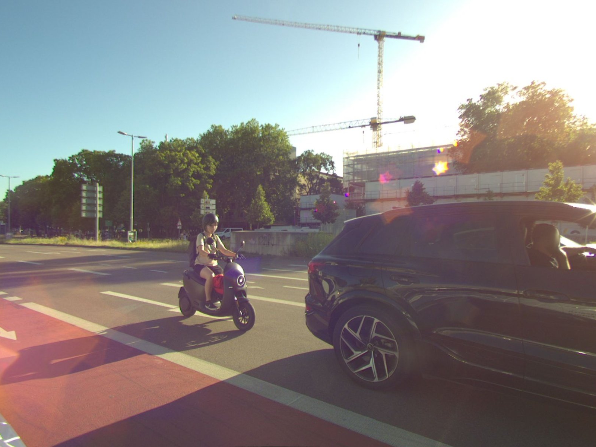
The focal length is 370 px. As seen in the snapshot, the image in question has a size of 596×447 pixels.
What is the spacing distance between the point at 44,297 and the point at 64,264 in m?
8.54

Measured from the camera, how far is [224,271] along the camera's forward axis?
5.87m

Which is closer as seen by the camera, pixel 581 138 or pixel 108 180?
pixel 581 138

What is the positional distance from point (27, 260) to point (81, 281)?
426 inches

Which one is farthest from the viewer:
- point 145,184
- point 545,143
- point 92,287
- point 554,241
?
point 145,184

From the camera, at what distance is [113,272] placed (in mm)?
12522

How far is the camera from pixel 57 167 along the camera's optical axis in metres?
76.6

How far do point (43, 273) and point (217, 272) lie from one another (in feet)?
32.1

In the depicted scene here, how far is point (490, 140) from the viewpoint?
5436 cm

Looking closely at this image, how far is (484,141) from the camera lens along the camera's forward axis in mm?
56625

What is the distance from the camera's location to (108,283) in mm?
10045

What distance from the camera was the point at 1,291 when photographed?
28.4 ft

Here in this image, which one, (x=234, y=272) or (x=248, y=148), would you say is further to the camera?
(x=248, y=148)

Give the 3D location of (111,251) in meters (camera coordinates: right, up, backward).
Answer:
(-12.51, -1.80, -24.15)

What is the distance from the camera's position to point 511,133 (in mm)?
52447

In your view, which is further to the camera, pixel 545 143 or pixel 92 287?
pixel 545 143

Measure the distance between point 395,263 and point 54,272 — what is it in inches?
517

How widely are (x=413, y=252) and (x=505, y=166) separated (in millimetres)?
55514

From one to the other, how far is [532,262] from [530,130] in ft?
182

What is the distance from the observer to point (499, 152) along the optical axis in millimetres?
51396

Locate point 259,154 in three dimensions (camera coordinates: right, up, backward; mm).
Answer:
(-8222, 14263, -78344)

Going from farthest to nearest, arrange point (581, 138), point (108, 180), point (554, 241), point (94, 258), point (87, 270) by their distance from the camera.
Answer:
point (108, 180)
point (581, 138)
point (94, 258)
point (87, 270)
point (554, 241)

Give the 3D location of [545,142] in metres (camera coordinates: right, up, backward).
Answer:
(32.07, 10.31, -50.41)
